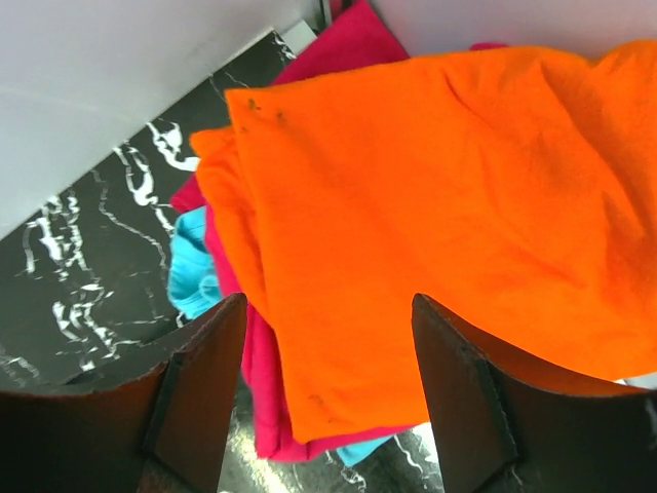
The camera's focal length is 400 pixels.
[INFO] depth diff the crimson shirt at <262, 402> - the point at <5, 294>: -7 cm.
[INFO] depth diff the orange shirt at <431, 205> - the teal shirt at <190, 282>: -7 cm.
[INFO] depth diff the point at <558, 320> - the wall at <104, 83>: -5 cm.
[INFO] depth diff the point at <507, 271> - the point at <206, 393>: 11 cm.
